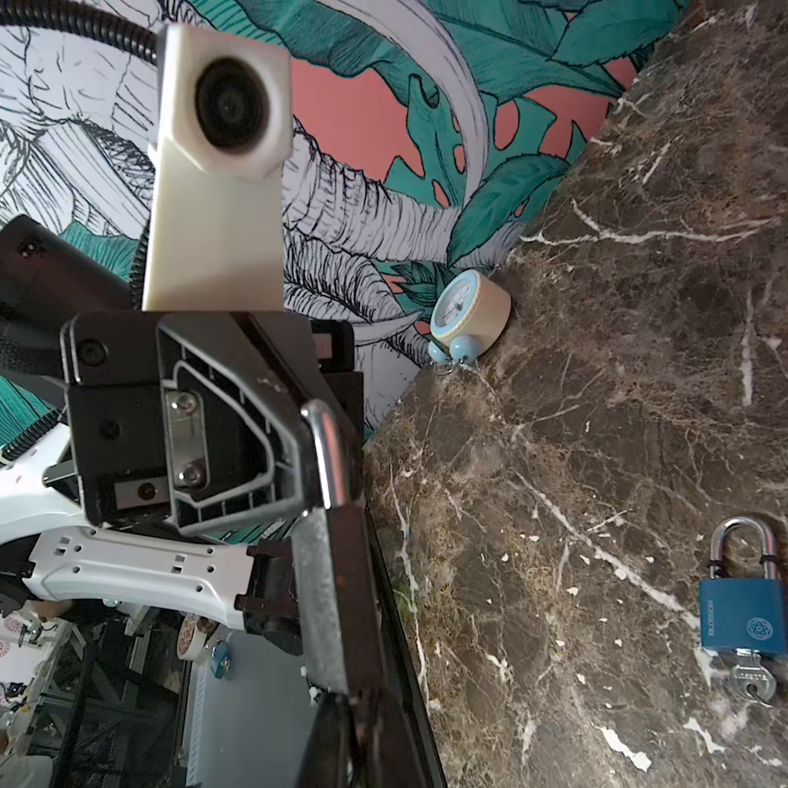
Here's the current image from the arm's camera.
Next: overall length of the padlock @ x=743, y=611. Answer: about 0.070 metres
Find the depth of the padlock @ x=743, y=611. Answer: about 0.247 metres
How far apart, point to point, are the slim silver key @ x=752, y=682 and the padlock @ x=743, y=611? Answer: about 0.032 metres
